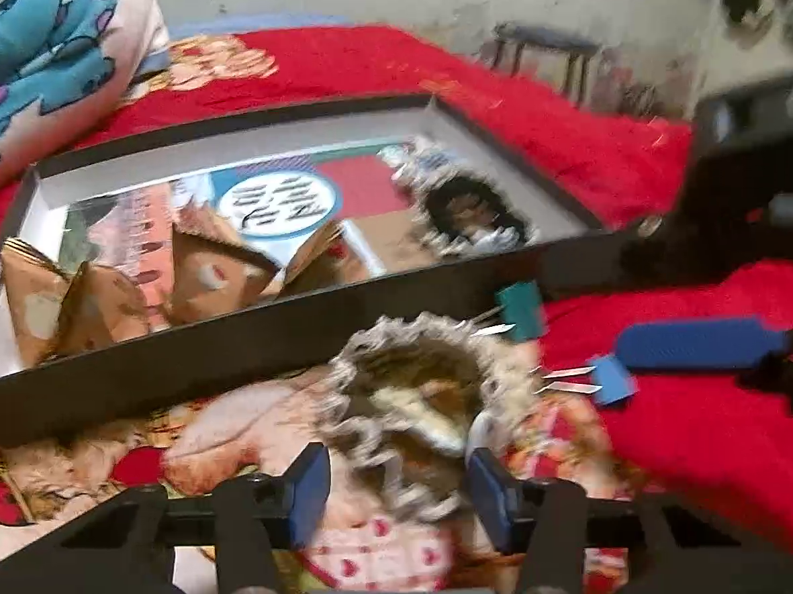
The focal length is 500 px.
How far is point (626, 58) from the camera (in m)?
1.89
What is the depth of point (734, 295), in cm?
27.6
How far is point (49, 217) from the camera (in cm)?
27.6
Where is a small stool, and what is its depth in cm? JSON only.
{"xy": [543, 42], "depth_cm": 111.4}
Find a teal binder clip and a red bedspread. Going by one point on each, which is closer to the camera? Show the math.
Teal binder clip: pixel (520, 309), depth ≈ 22.9 cm
Red bedspread: pixel (711, 444), depth ≈ 18.4 cm
Comparison: 18.4 < 22.9
Closer: red bedspread
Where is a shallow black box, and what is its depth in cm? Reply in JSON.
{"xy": [246, 337], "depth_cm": 18.8}
